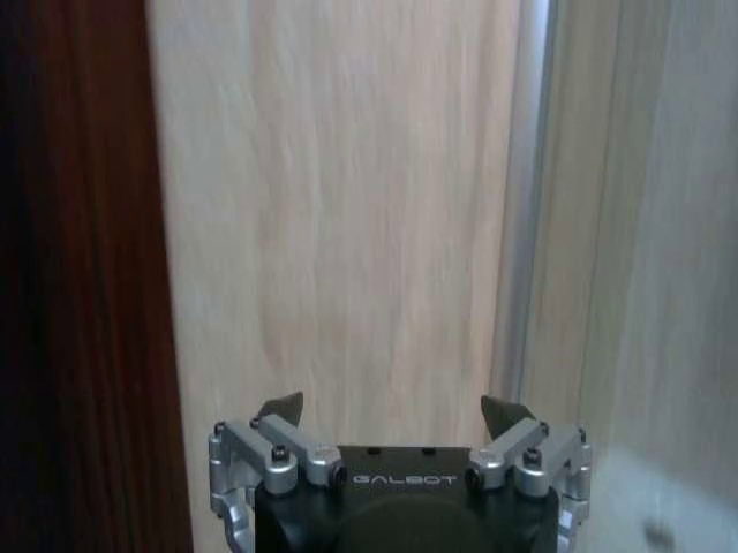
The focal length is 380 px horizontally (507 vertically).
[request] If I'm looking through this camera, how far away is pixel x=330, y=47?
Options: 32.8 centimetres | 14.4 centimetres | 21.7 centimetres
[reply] 32.8 centimetres
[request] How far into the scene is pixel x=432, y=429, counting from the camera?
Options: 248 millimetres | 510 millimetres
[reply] 510 millimetres
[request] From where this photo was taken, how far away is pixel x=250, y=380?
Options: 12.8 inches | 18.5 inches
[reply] 12.8 inches
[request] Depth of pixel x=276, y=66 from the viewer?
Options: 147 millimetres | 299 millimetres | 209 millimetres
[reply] 299 millimetres
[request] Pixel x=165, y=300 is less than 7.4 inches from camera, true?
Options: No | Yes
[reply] No
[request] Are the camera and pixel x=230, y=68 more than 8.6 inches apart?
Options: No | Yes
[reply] Yes
